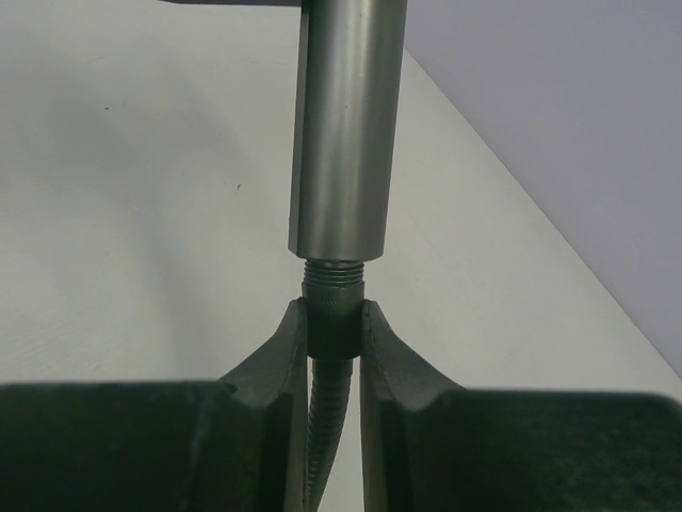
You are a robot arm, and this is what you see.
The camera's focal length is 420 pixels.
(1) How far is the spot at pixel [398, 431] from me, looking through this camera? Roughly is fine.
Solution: 5 cm.
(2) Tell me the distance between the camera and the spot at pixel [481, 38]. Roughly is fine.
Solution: 64 cm.
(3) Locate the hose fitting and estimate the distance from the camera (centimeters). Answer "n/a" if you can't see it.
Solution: [333, 304], 13 cm
